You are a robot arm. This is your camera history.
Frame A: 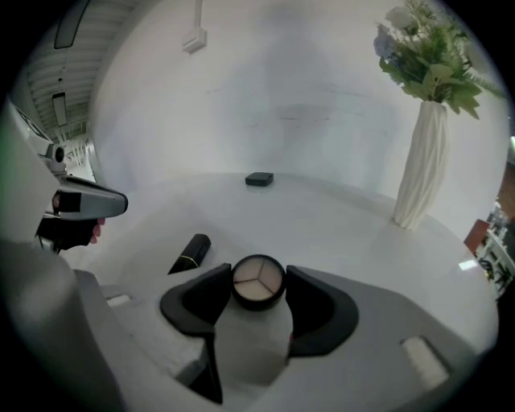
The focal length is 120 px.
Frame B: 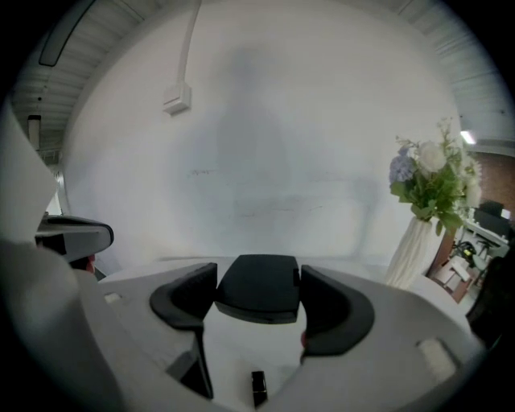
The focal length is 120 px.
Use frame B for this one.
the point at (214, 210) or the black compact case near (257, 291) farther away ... the point at (214, 210)
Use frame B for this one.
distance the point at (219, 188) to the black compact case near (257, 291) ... 325 mm
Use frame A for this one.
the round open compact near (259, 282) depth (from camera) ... 91 mm
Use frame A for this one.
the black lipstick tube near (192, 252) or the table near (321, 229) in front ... the black lipstick tube
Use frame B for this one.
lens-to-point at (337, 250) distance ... 389 mm
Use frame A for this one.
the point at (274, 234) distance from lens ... 165 mm
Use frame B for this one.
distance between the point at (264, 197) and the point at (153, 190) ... 429 mm
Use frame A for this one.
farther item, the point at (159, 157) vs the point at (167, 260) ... the point at (159, 157)
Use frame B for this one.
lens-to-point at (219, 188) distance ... 363 mm
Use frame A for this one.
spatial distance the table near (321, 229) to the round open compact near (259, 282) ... 121 mm
